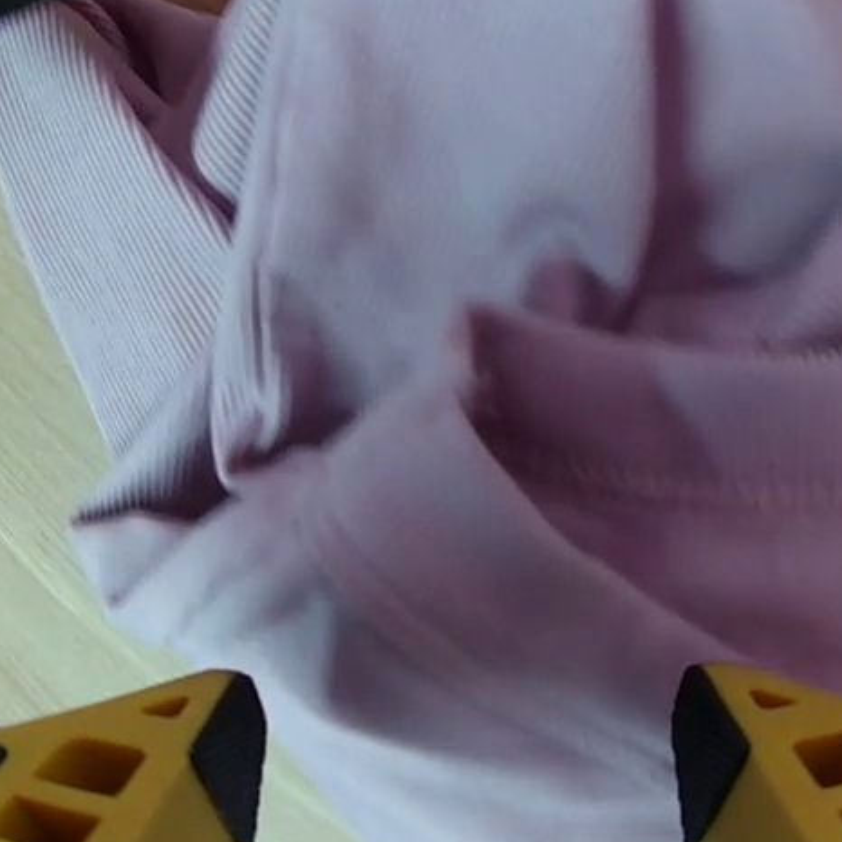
* **end-effector offset to the pale grey-lilac garment seen at x=577, y=302 (m; use signs: + is right and down and forward):** [+0.015, -0.038, +0.043]
